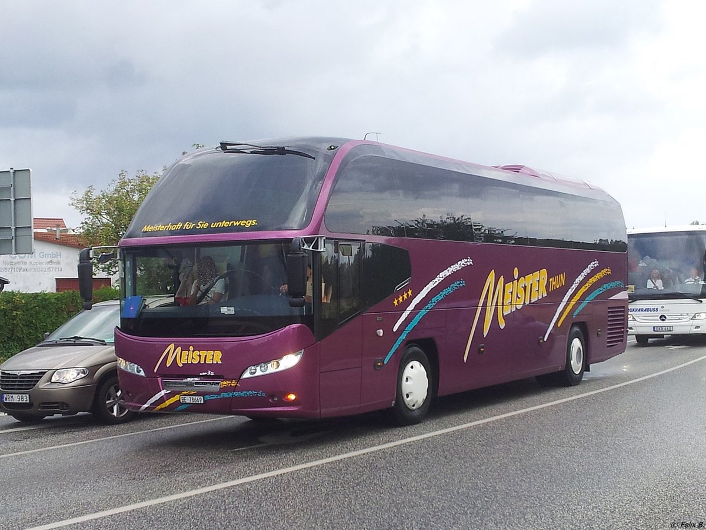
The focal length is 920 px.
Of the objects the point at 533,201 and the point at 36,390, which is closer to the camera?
the point at 36,390

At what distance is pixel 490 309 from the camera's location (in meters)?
13.3

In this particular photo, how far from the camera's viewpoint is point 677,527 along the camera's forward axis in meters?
6.05

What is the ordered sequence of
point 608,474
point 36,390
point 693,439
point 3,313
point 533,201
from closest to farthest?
point 608,474
point 693,439
point 36,390
point 533,201
point 3,313

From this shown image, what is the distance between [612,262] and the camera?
17.8 meters

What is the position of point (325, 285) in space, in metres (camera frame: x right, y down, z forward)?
(-0.29, 0.22, 9.87)

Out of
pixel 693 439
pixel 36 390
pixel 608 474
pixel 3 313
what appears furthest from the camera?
pixel 3 313

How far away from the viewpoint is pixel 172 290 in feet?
32.7

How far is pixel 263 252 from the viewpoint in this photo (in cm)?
962

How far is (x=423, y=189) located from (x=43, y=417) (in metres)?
5.99

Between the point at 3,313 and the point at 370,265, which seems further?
the point at 3,313

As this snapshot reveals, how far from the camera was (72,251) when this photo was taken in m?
63.7

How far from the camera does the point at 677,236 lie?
82.9 feet

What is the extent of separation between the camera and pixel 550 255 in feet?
49.8

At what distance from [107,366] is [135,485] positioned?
468 cm

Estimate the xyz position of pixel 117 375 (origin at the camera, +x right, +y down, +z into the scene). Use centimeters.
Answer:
(-312, 146, 1223)

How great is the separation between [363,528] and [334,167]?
16.4ft

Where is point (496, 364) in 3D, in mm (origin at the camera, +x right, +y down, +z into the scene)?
(2110, 1454, 13523)

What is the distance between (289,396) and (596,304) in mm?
9260

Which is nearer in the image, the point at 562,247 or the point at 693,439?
the point at 693,439

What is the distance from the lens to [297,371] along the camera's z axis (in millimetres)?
9453

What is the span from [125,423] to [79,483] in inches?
175

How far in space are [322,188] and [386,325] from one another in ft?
6.25
